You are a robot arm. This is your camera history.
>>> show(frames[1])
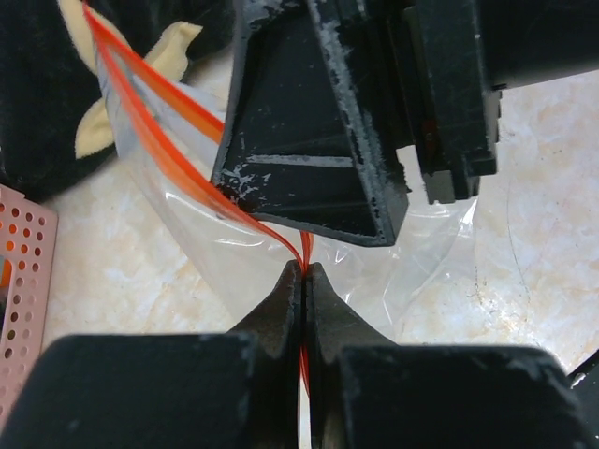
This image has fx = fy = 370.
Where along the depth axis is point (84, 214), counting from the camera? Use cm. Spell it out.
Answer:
thirty-seven centimetres
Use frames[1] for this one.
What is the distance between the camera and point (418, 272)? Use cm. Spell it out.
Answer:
thirty-two centimetres
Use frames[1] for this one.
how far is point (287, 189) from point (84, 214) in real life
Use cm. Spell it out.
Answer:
thirty-three centimetres
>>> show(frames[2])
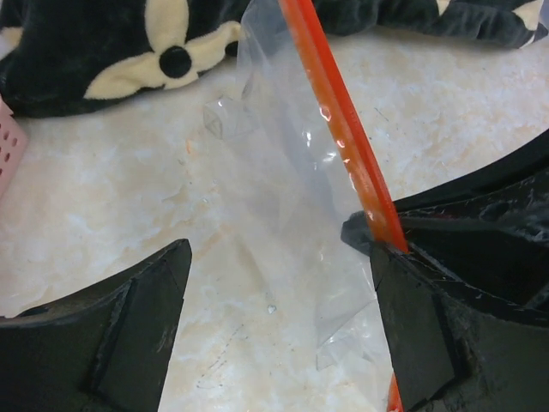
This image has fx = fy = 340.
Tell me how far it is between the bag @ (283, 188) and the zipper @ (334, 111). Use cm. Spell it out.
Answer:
twenty-two centimetres
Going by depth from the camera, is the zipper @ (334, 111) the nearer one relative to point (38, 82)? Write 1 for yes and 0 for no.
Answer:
1
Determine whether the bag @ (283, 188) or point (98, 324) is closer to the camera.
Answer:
point (98, 324)
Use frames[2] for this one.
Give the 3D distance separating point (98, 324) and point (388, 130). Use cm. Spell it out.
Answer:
forty-one centimetres
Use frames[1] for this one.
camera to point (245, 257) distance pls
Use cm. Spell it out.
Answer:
thirty-four centimetres
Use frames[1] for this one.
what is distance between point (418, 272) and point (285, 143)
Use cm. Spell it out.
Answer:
twenty-five centimetres
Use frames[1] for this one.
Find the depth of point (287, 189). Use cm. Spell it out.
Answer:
twelve centimetres
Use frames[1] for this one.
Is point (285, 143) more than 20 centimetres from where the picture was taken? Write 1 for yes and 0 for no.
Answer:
0
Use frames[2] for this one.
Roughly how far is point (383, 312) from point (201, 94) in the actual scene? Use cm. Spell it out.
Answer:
thirty-one centimetres
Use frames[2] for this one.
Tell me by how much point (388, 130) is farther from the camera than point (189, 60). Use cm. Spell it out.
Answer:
eleven centimetres
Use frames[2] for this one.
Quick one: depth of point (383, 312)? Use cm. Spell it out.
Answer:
thirteen centimetres
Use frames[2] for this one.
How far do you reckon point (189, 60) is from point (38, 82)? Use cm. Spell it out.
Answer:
twelve centimetres
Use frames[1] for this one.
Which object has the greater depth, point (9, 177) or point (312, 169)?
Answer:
point (9, 177)
